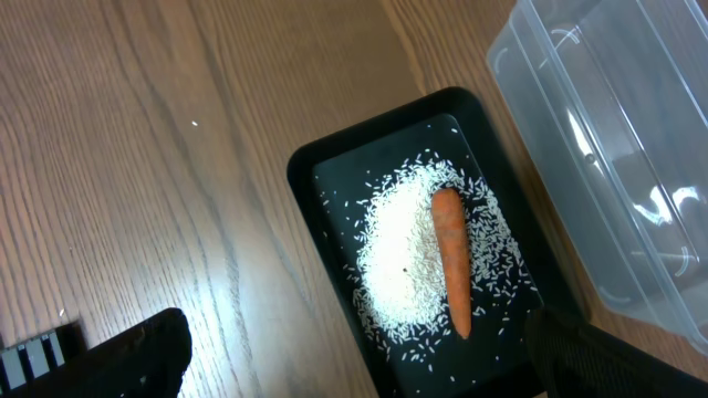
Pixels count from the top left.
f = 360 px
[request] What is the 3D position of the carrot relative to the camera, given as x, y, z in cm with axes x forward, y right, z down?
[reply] (32.5, 8.3, 1.1)
